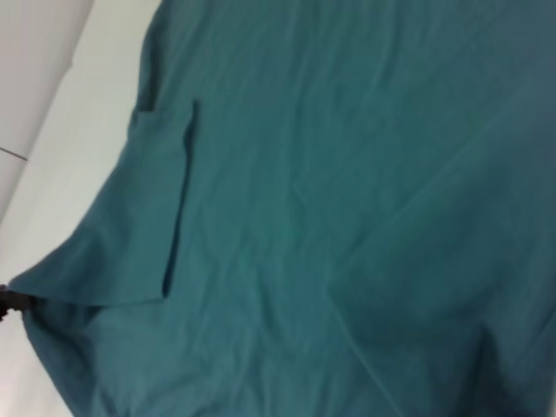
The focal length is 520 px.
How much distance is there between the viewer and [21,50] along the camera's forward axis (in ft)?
2.634

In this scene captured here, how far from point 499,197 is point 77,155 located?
0.554 meters

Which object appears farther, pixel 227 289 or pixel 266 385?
pixel 227 289

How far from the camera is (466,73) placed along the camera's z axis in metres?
0.279

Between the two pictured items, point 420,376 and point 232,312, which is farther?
point 232,312

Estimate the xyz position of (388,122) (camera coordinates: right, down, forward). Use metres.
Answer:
(0.062, -0.051, 0.306)

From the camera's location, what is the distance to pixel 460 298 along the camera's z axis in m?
0.234

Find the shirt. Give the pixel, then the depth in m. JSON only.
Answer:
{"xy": [348, 218], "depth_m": 0.301}

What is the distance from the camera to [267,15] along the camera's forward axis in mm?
453

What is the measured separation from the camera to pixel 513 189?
0.236 meters

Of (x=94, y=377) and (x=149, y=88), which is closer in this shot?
(x=94, y=377)

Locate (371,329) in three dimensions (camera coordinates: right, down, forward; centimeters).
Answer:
(4.4, 5.9, 26.0)

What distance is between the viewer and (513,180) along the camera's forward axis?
0.237m

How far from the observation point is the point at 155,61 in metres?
0.578

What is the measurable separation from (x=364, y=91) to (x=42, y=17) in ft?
2.250

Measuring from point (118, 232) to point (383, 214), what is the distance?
0.938 feet

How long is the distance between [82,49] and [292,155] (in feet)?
1.913

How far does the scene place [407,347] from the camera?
24.3 centimetres
